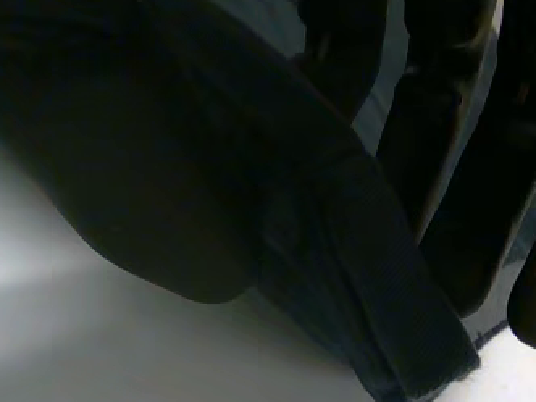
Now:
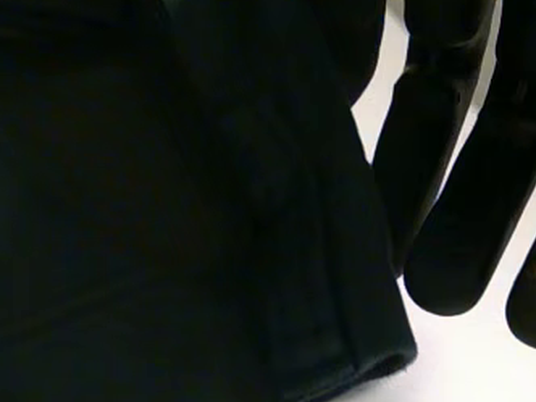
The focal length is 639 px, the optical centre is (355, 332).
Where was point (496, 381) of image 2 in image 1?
out of view
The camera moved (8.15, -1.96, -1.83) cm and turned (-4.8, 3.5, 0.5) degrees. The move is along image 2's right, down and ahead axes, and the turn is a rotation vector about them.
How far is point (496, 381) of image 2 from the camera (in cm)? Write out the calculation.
In image 1: out of view, so can't triangulate
Depth by eye ~ 36.0 cm
